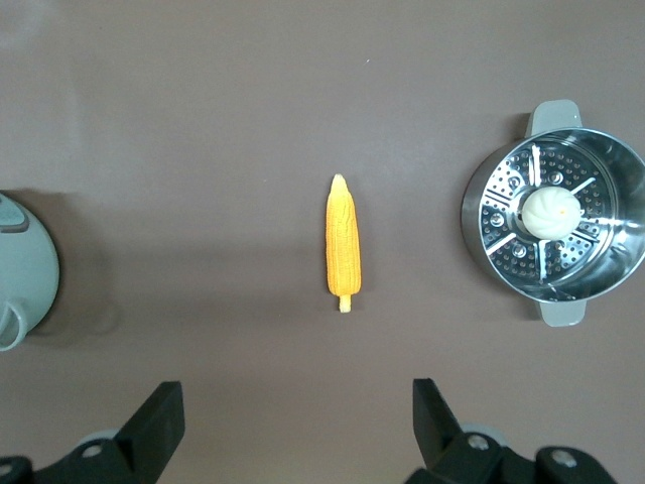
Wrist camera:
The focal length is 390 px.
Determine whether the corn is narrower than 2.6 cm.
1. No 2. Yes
1.

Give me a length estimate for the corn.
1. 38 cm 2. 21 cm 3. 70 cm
2.

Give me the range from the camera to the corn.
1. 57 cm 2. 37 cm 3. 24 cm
1.

